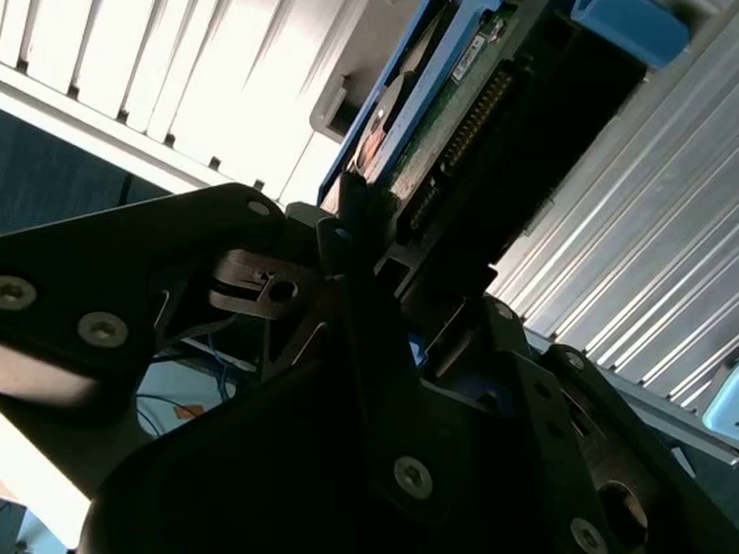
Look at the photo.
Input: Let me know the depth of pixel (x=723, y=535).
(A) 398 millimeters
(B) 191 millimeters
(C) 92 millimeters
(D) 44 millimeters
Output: C
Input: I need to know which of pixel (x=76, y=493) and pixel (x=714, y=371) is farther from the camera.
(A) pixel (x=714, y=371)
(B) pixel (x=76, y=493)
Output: A
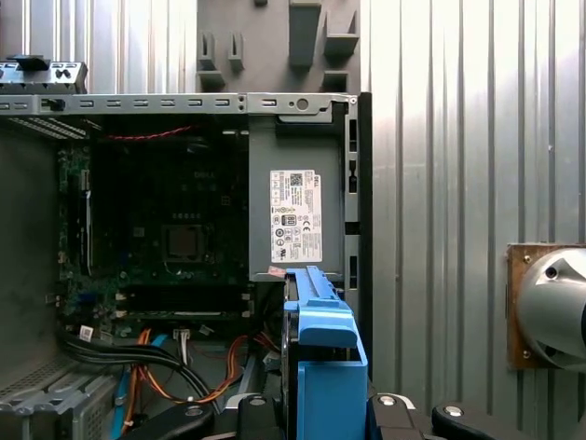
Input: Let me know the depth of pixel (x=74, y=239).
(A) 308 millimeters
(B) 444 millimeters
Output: B
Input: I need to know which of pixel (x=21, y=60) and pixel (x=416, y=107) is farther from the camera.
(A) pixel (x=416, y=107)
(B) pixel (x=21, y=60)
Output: A
